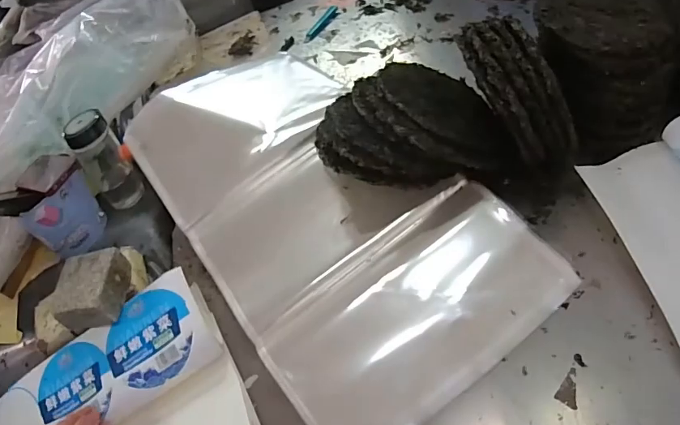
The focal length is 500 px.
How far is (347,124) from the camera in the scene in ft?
2.110

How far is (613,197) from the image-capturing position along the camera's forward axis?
59.3cm

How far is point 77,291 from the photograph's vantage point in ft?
1.966

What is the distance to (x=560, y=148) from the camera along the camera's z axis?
596 millimetres

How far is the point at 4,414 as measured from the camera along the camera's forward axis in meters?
0.555

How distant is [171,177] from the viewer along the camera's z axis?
75.3 centimetres

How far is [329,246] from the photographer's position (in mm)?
666

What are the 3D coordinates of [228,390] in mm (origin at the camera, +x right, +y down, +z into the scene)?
(-129, 207, 547)

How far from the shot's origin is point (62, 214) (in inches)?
27.50

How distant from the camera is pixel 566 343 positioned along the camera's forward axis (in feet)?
1.704

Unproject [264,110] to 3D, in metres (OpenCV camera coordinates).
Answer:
(-0.119, -0.165, 0.787)

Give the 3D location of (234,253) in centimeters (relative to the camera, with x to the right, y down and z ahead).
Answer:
(-14.7, 5.6, 68.4)
